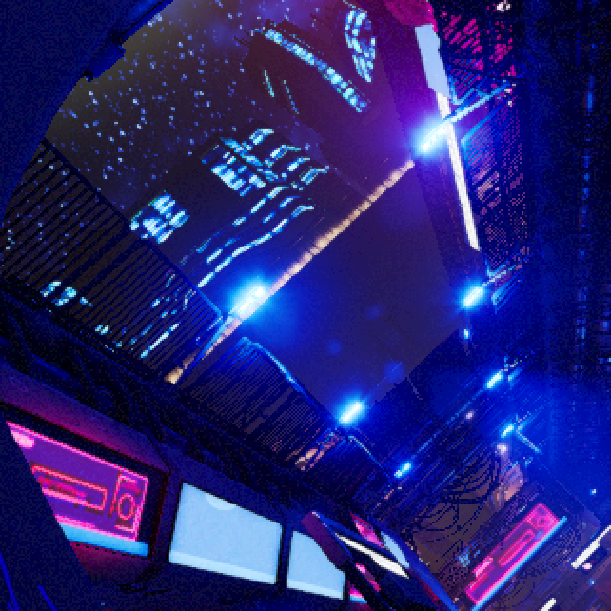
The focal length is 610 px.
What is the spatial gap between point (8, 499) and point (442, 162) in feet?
228

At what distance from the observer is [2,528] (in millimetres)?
4167

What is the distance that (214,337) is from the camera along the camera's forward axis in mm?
14187

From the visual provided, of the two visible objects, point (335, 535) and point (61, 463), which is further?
point (335, 535)

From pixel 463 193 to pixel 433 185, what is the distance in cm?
475

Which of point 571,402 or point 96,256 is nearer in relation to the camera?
point 96,256

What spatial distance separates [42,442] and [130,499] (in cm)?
198

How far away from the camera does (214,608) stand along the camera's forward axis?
2282 centimetres

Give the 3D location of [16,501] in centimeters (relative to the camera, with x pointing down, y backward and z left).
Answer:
(147, -457, 209)

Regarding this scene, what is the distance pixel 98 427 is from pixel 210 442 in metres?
6.17

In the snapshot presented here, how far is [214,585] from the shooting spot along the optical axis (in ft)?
37.6

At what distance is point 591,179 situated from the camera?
58.5ft

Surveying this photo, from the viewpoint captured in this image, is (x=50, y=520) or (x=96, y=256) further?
(x=96, y=256)

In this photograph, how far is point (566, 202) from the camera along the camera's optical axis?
64.8ft

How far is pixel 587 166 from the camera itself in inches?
685

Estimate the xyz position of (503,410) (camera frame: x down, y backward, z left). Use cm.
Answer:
(683, -3744, -1277)

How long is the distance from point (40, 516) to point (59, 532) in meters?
0.18

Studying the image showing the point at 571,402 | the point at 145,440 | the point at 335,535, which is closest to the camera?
the point at 335,535

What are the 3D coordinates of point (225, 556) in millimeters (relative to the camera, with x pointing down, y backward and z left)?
(5008, -11796, 1529)

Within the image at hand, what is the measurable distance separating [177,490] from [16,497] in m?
6.12

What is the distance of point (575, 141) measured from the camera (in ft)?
55.5

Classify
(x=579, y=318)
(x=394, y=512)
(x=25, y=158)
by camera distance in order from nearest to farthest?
(x=25, y=158)
(x=579, y=318)
(x=394, y=512)

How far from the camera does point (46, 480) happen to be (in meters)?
8.03
